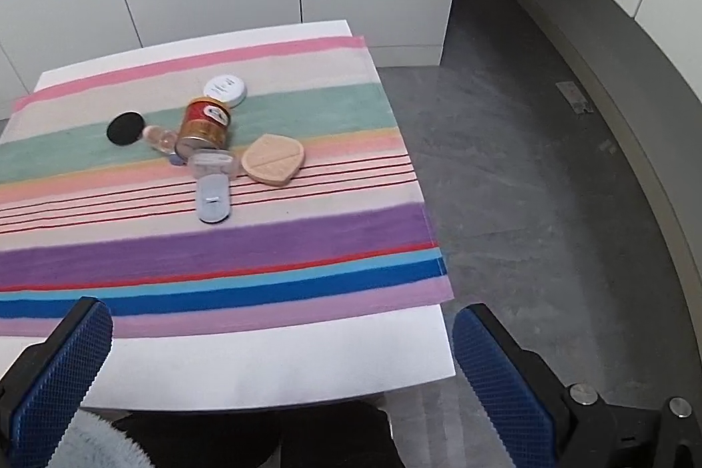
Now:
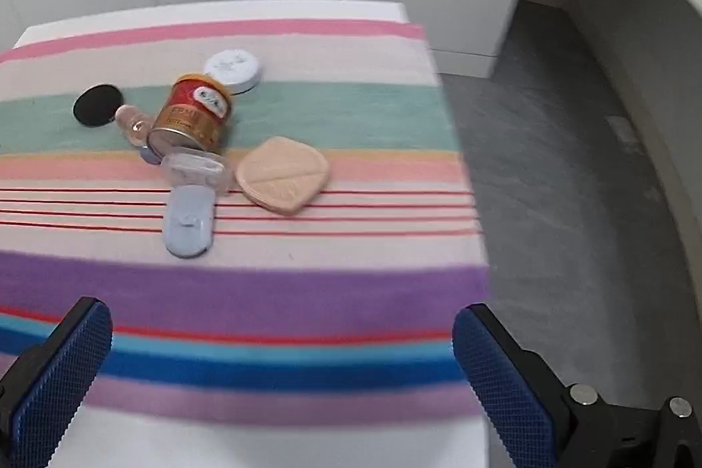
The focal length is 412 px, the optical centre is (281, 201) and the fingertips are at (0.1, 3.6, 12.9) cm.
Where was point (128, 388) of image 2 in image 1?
[185, 318]
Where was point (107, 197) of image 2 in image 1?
[148, 193]
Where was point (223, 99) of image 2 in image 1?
[224, 113]
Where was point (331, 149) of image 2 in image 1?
[305, 138]
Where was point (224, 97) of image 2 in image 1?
[224, 111]
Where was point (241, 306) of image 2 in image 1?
[258, 249]
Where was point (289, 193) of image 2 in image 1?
[280, 170]
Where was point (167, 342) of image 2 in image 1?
[210, 282]
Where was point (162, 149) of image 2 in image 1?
[186, 153]
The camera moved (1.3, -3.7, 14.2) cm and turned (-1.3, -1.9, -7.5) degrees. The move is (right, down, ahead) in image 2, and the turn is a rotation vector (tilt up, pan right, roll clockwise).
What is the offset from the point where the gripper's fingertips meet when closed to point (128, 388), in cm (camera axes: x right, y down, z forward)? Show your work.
Same point in image 1: (185, 318)
Lens distortion: too large to triangulate
Depth ≈ 25.5 cm
Right of the camera ≈ -10.9 cm
Down from the camera ≈ 13.2 cm
Offset = (right, down, depth) - fingertips = (-10.9, 13.2, 25.5) - (0.1, 3.6, 12.9) = (-11.0, 9.6, 12.6) cm
If I closed now, would that point be between the fingertips? no
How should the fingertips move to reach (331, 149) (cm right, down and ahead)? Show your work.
Same point in image 1: (305, 138)
Lens distortion: small
With the camera's turn undone = (305, 138) rotated by (1.3, 1.9, 7.5) degrees = (328, 133)
Parallax in y = 133 - 149 = -16 px
Pixels from centre = 133 - 201 = -68 px
Depth = (focal length · move down - pixels from centre · move ahead) / parallax = (412 · (-3.7) - (-68) · 14.2) / (-16) = (-1524.4 - (-965.6)) / (-16) = -558.8 / (-16) = 34.9 cm
Right of the camera = (x - centre x) · depth / focal length = (331 - 281) · 34.9 / 412 = 4.2 cm
Down from the camera = (y - centre y) · depth / focal length = (149 - 201) · 34.9 / 412 = -4.4 cm
Offset = (right, down, depth) - fingertips = (4.2, -4.4, 34.9) - (0.1, 3.6, 12.9) = (4.1, -8.0, 22.0) cm
If I closed now, would that point be between the fingertips? no
